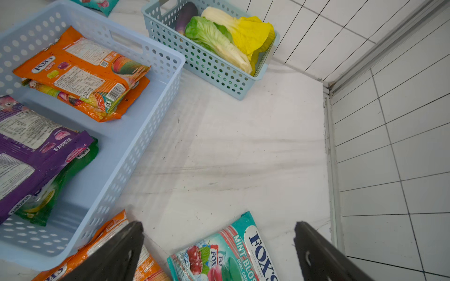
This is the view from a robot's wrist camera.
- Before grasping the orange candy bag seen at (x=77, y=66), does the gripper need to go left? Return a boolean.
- true
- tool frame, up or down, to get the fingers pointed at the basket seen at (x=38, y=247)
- down
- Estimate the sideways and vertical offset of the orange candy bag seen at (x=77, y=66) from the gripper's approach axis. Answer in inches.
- left by 10.4 in and up by 2.8 in
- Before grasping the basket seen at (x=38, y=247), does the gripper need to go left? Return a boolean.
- true
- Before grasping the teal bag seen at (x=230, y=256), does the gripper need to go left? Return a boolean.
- false
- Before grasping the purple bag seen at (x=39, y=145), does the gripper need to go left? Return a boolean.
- true
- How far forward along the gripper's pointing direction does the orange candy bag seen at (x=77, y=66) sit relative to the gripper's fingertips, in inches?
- roughly 9.9 in
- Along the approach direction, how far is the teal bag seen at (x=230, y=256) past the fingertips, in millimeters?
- roughly 88 mm
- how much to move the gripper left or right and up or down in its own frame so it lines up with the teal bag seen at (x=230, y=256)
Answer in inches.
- right by 0.7 in and down by 7.2 in
